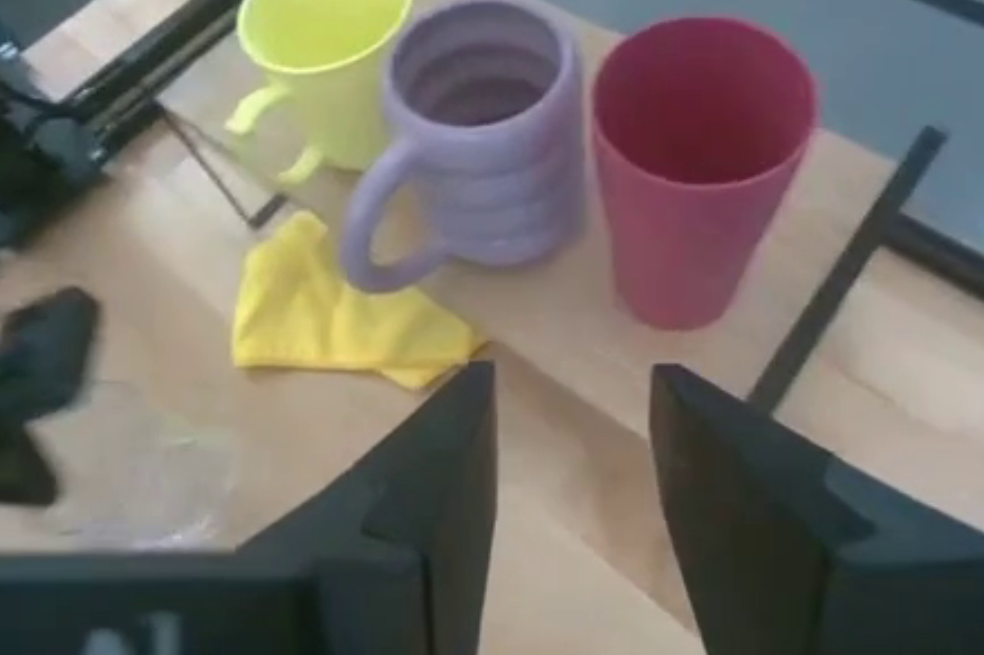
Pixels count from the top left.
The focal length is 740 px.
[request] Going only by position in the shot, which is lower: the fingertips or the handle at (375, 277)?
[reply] the fingertips
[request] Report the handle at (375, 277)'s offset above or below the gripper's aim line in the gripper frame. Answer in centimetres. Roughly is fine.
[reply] down: 6 centimetres
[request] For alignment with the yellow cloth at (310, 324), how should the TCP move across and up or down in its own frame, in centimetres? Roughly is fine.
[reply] left: 16 centimetres / down: 16 centimetres
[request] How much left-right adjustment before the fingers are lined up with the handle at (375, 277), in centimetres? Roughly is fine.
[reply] left: 8 centimetres
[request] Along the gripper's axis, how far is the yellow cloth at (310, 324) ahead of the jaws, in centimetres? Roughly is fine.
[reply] about 38 centimetres
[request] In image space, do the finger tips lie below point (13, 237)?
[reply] yes
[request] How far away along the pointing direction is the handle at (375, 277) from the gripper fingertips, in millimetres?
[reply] about 204 millimetres
